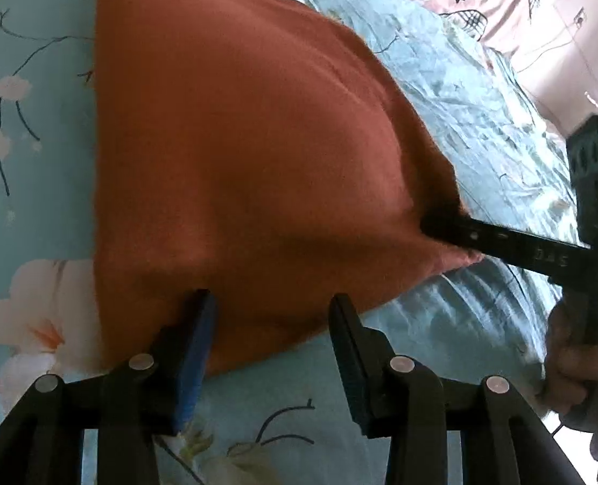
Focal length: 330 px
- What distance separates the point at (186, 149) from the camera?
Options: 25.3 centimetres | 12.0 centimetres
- 12.0 centimetres
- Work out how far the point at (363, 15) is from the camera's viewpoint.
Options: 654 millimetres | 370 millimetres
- 370 millimetres
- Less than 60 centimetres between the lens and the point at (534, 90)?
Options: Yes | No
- No
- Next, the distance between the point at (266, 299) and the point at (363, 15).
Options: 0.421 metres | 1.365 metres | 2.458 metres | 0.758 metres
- 0.421 metres
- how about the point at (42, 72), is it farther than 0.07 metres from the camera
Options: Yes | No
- Yes
